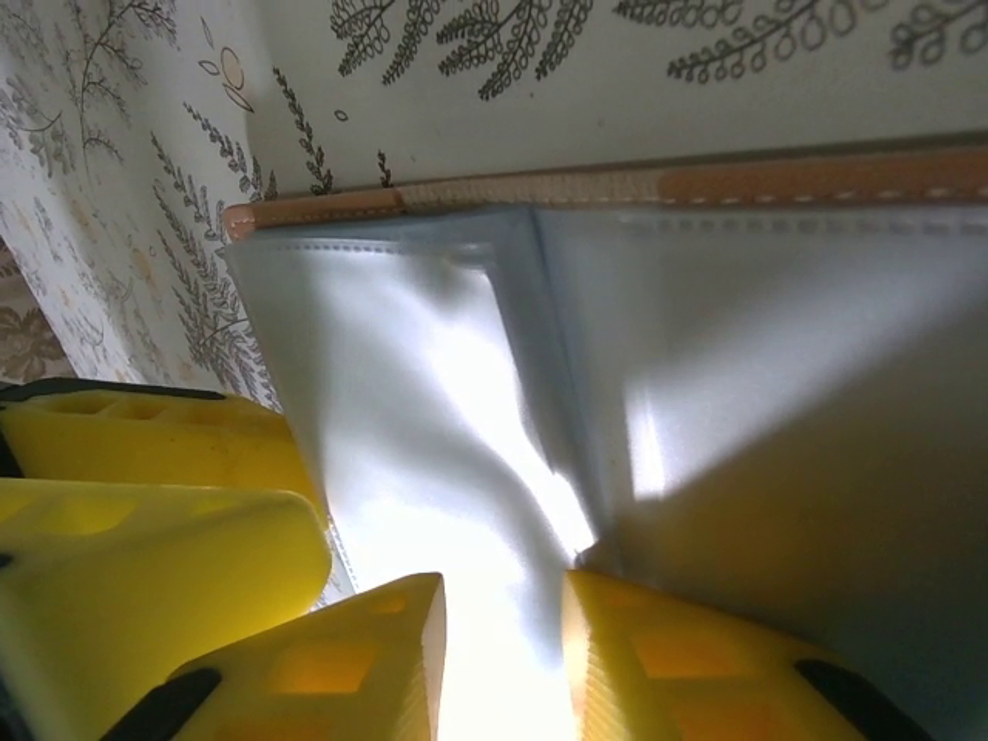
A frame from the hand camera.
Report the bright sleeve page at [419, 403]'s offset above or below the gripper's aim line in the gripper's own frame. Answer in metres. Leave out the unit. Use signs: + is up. 0.028
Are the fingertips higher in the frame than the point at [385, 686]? yes
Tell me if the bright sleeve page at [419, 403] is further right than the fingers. no
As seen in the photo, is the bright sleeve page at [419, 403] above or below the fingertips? above
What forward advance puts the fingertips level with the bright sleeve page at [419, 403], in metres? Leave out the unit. 0.013
